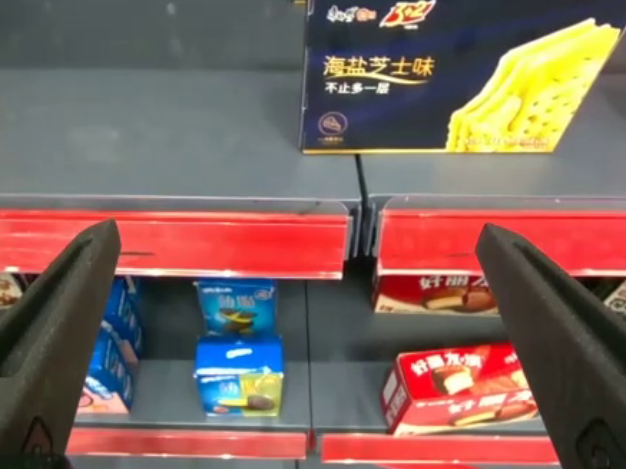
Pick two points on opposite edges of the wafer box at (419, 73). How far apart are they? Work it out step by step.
Real span ≈ 15.5 cm
Edges: (305, 73), (596, 73)
Apparent span = 596 - 305 = 291 px
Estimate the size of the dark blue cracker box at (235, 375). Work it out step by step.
Real span ≈ 9.5 cm
Edges: (195, 375), (282, 375)
Apparent span = 282 - 195 = 87 px
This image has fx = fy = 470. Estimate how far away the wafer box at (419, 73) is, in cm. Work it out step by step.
Depth = focal length · real span / apparent span = 470 · 15.5 / 291 = 25.0 cm
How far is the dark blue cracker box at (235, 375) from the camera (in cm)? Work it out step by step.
Depth = focal length · real span / apparent span = 470 · 9.5 / 87 = 51.3 cm
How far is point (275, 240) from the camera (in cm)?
26.8
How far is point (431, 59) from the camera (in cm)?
23.9
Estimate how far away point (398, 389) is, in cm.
53.3
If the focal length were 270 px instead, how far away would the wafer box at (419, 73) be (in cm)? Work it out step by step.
Depth = focal length · real span / apparent span = 270 · 15.5 / 291 = 14.4 cm
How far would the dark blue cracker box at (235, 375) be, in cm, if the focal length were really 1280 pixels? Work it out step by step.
Depth = focal length · real span / apparent span = 1280 · 9.5 / 87 = 139.8 cm
